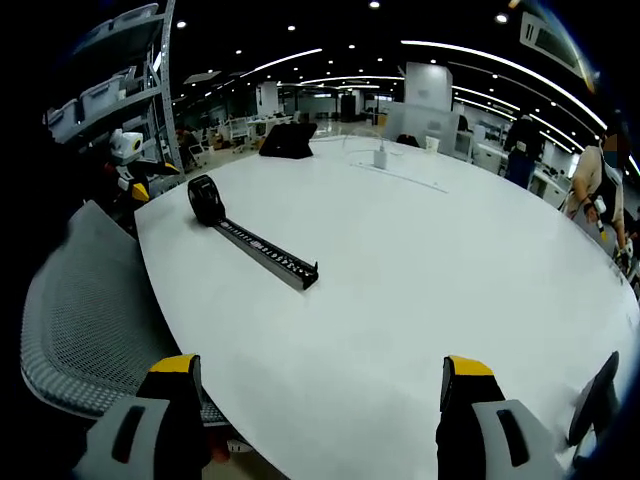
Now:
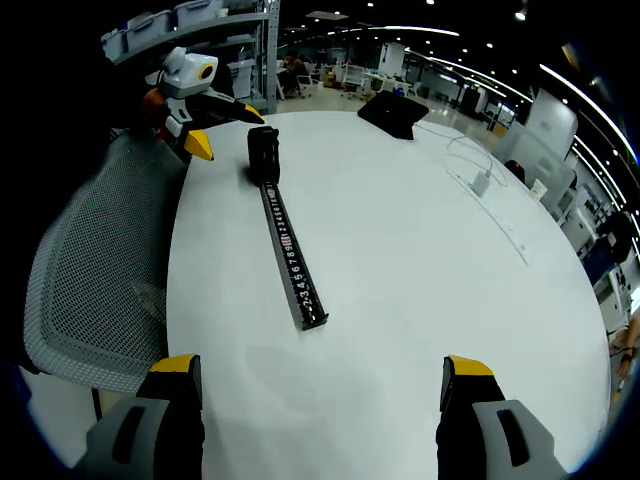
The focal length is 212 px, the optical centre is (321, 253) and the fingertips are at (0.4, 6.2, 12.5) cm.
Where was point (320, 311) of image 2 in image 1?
[310, 269]
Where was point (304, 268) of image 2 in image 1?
[281, 251]
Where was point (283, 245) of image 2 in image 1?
[255, 247]
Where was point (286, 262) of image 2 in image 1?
[265, 255]
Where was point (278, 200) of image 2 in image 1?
[233, 225]
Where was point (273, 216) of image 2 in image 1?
[235, 236]
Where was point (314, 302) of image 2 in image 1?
[302, 265]
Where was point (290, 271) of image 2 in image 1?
[272, 258]
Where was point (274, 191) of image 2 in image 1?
[226, 222]
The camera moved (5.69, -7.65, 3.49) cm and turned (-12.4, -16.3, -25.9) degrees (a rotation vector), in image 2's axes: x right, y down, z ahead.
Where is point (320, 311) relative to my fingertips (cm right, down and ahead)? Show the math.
In image 1: (310, 269)
Lens distortion: small
Corrected for the turn = (310, 269) rotated by (12.4, 16.3, 25.9) degrees = (374, 231)
Shift in y = 231 - 311 = -80 px
Pixels from centre = 231 - 253 = -22 px
Depth = (focal length × move down - pixels from centre × move ahead) / shift = (212 × (-7.65) - (-22) × 3.49) / (-80) = (-1621.8 - (-76.78)) / (-80) = -1545.02 / (-80) = 19.3 cm
Right of the camera ≈ -0.2 cm
Down from the camera ≈ 5.4 cm
From the fingertips = (right, down, depth) - fingertips = (-0.2, 5.4, 19.3) - (0.4, 6.2, 12.5) = (-0.6, -0.8, 6.8) cm
Would the fingertips close on that exact spot? no
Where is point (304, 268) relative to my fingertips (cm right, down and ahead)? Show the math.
In image 1: (281, 251)
Lens distortion: small
Corrected for the turn = (281, 251) rotated by (12.4, 16.3, 25.9) degrees = (355, 202)
Shift in y = 202 - 268 = -66 px
Pixels from centre = 202 - 253 = -51 px
Depth = (focal length × move down - pixels from centre × move ahead) / shift = (212 × (-7.65) - (-51) × 3.49) / (-66) = (-1621.8 - (-177.99)) / (-66) = -1443.81 / (-66) = 21.9 cm
Right of the camera = (x - centre x) × depth / focal length = (304 - 321) × 21.9 / 212 = -1.8 cm
Down from the camera = (y - centre y) × depth / focal length = (268 - 253) × 21.9 / 212 = 1.5 cm
From the fingertips = (right, down, depth) - fingertips = (-1.8, 1.5, 21.9) - (0.4, 6.2, 12.5) = (-2.2, -4.7, 9.4) cm
Would the fingertips close on that exact spot? no
